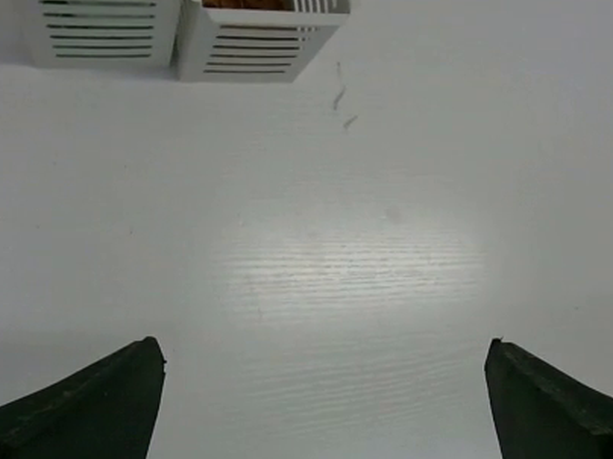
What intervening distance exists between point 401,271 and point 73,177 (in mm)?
217

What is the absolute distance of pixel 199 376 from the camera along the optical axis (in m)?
0.367

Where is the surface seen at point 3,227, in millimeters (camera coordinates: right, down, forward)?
(-169, 0, 345)

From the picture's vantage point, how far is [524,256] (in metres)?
0.446

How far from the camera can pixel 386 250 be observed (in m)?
0.412

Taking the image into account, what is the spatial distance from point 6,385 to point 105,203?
0.116 meters

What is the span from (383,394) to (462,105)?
219 millimetres

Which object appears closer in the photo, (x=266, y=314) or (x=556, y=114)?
(x=266, y=314)

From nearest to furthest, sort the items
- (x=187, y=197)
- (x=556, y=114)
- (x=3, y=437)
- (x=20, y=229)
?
(x=3, y=437), (x=20, y=229), (x=187, y=197), (x=556, y=114)

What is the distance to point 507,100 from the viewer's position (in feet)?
1.487

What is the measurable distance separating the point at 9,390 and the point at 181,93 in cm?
20.1

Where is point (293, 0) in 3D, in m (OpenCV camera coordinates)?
(-0.007, -0.143, 0.387)

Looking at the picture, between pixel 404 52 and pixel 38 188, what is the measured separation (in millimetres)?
257

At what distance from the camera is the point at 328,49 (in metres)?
0.414

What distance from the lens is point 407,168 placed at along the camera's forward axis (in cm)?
42.3

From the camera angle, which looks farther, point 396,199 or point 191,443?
point 396,199

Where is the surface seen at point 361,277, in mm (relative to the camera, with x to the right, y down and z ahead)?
(38, 34, 405)

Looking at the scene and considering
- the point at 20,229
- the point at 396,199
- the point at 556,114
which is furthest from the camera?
the point at 556,114

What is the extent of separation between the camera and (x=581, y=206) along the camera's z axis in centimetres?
46.6

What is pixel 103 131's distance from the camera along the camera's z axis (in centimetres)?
36.6

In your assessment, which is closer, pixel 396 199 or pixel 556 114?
pixel 396 199

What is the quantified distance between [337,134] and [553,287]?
0.207m

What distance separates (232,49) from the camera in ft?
1.100
